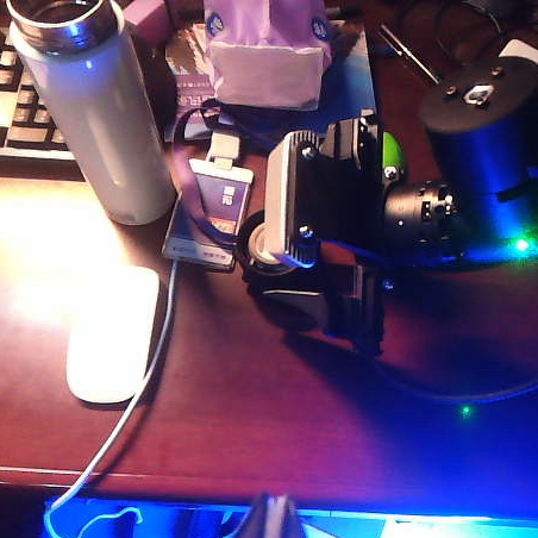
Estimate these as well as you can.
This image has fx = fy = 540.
Query: How much is the width of the white mouse?
A. 60 millimeters B. 93 millimeters C. 145 millimeters D. 225 millimeters
Result: A.
Query: What's the physical length of the white mouse?
A. 196 millimeters B. 109 millimeters
Result: B.
